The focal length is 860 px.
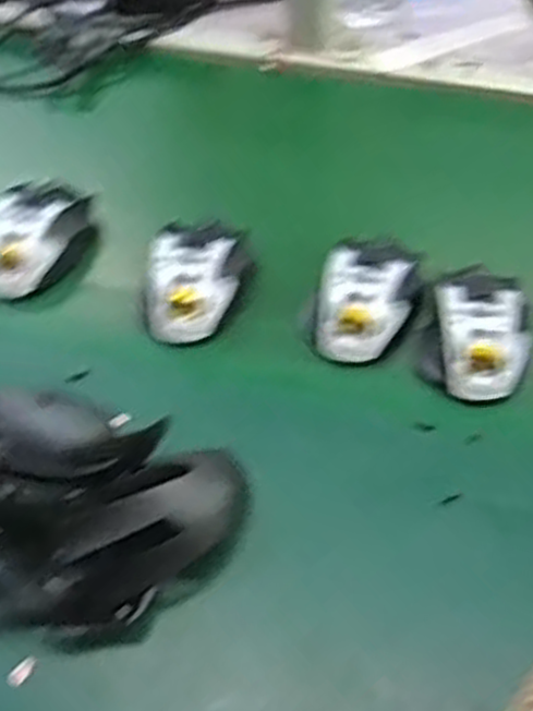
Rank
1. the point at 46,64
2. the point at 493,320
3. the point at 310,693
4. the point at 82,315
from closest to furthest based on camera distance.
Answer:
the point at 310,693
the point at 493,320
the point at 82,315
the point at 46,64

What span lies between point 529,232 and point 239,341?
391mm

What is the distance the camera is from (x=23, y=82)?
34.10 inches

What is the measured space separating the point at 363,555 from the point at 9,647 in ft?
0.660

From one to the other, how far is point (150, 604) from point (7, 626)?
0.250 ft

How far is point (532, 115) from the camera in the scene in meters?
0.820

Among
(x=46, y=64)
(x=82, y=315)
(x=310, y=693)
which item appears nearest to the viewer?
(x=310, y=693)

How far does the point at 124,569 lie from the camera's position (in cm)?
46.8

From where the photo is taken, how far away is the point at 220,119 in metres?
0.889

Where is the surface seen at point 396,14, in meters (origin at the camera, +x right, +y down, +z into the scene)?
(0.131, -0.336, 0.915)

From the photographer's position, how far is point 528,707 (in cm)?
23.7

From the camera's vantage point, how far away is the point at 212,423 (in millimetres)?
560

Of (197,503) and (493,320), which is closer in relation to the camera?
(197,503)

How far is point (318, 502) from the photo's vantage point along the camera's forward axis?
51.3 centimetres

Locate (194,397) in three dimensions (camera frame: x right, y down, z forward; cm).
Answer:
(-4.7, 2.9, 57.4)

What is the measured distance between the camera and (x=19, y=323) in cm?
63.4

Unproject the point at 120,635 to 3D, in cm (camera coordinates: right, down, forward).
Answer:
(-7.9, 15.1, 45.7)

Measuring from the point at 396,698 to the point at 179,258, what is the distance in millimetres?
341

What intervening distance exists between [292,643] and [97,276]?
334mm

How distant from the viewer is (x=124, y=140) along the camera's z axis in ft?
2.933

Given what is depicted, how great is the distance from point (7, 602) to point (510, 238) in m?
0.620

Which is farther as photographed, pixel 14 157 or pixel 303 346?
pixel 14 157

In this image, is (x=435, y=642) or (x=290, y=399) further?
(x=290, y=399)
